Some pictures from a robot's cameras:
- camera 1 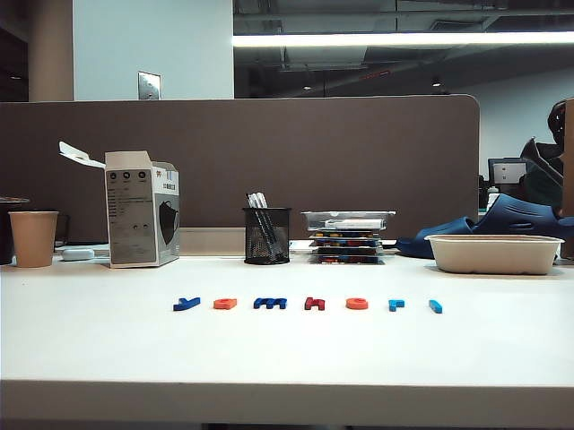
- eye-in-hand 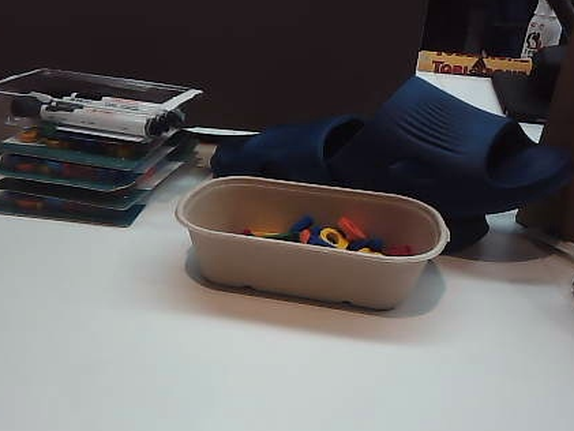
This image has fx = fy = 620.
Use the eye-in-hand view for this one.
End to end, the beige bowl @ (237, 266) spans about 167mm.
